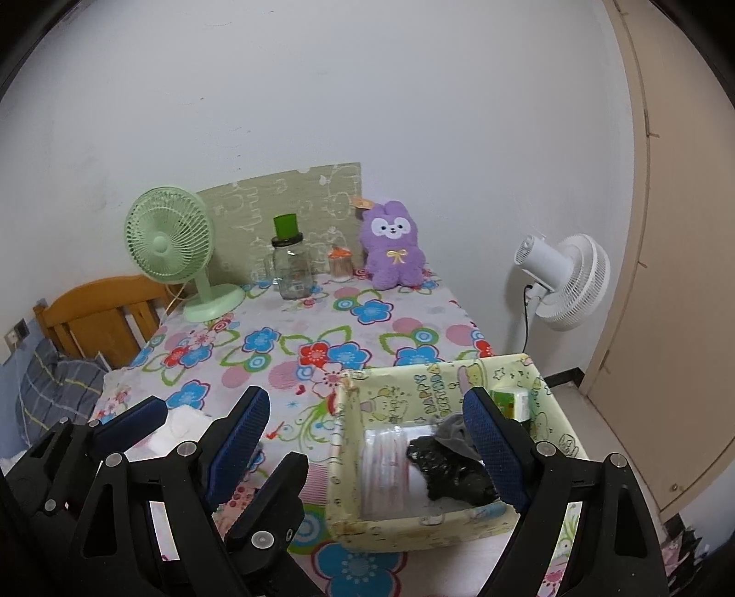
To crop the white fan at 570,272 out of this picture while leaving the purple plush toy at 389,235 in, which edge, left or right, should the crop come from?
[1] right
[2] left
[1]
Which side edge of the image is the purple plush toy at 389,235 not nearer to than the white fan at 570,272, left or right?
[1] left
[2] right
[2]
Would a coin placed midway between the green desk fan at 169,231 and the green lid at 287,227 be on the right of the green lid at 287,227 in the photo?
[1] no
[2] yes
[1]
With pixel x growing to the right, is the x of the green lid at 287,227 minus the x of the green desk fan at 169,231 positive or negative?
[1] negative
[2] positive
[2]
